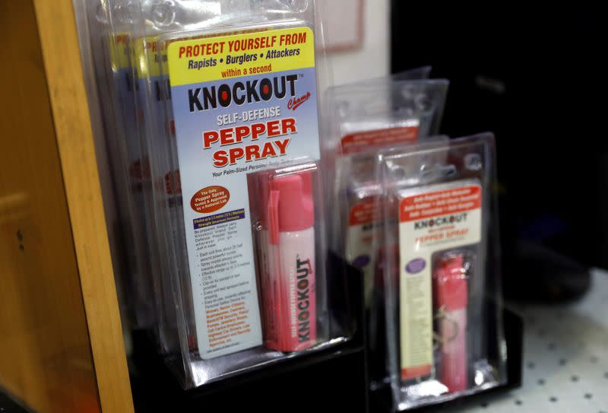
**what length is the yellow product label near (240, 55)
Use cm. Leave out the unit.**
8.7

